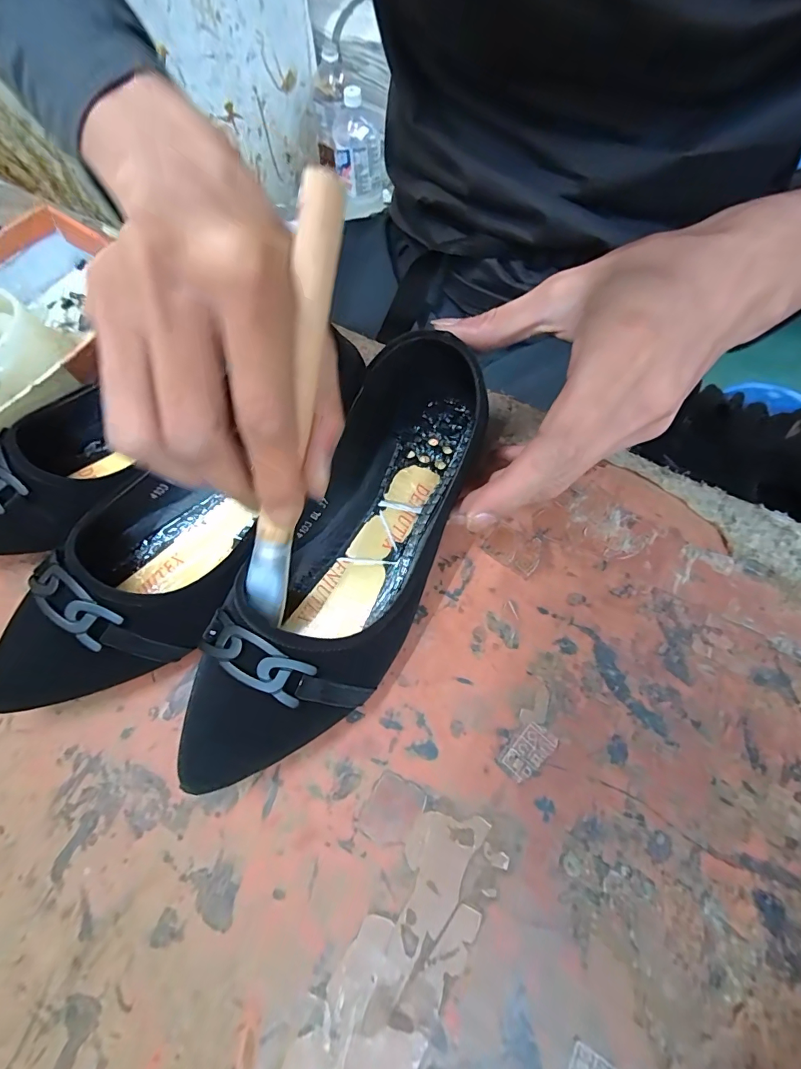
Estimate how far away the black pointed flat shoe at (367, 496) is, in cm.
21.1
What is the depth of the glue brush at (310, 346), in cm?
17.1
